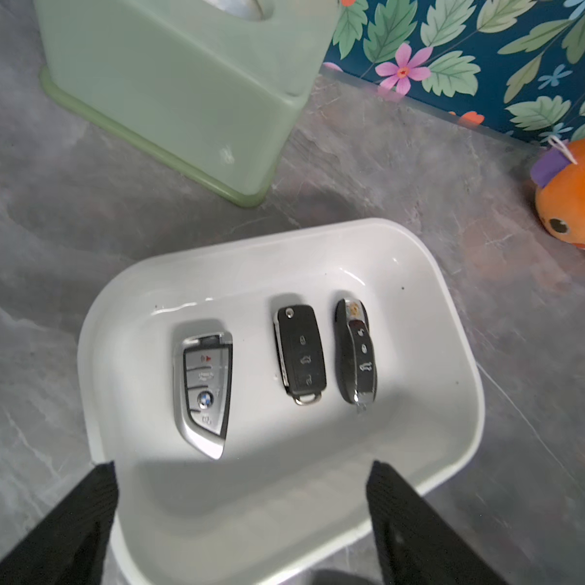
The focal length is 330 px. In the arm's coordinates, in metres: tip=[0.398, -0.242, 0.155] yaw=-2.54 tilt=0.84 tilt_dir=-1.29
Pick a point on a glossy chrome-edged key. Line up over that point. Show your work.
Glossy chrome-edged key: at (356, 349)
Going straight down, the gripper lands at: (185, 441)
Error right in the picture ≈ 0.124 m
Error up in the picture ≈ 0.058 m
Picture right, in the arm's axes = (cos(yaw), sin(yaw)) = (cos(-2.54), sin(-2.54)) = (-0.824, -0.566)
Picture up, in the arm's axes = (-sin(yaw), cos(yaw)) = (0.566, -0.824)
Move = error right · picture right + error up · picture up = 0.124 · (-0.824, -0.566) + 0.058 · (0.566, -0.824) = (-0.069, -0.118) m
New position = tip + move = (0.398, -0.242) + (-0.069, -0.118) = (0.329, -0.360) m
Distance to move = √((-0.069)² + (-0.118)²) = 0.137 m
Lined up before the move (within 0.02 m)? 0.137 ≥ 0.02, so no
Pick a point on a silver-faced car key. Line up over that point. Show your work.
Silver-faced car key: at (204, 392)
Going straight down, the gripper lands at: (185, 441)
Error right in the picture ≈ 0.009 m
Error up in the picture ≈ 0.028 m
Picture right, in the arm's axes = (cos(yaw), sin(yaw)) = (cos(-2.54), sin(-2.54)) = (-0.824, -0.566)
Picture up, in the arm's axes = (-sin(yaw), cos(yaw)) = (0.566, -0.824)
Move = error right · picture right + error up · picture up = 0.009 · (-0.824, -0.566) + 0.028 · (0.566, -0.824) = (0.008, -0.028) m
New position = tip + move = (0.398, -0.242) + (0.008, -0.028) = (0.406, -0.270) m
Distance to move = √(0.008² + (-0.028)²) = 0.029 m
Lined up before the move (within 0.02 m)? 0.029 ≥ 0.02, so no
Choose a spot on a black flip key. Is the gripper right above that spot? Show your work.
Black flip key: at (301, 352)
Going straight down, the gripper lands at: (185, 441)
Error right in the picture ≈ 0.078 m
Error up in the picture ≈ 0.054 m
Picture right, in the arm's axes = (cos(yaw), sin(yaw)) = (cos(-2.54), sin(-2.54)) = (-0.824, -0.566)
Picture up, in the arm's axes = (-sin(yaw), cos(yaw)) = (0.566, -0.824)
Move = error right · picture right + error up · picture up = 0.078 · (-0.824, -0.566) + 0.054 · (0.566, -0.824) = (-0.034, -0.089) m
New position = tip + move = (0.398, -0.242) + (-0.034, -0.089) = (0.364, -0.331) m
Distance to move = √((-0.034)² + (-0.089)²) = 0.095 m
Lined up (within 0.02 m)? 0.095 ≥ 0.02, so no
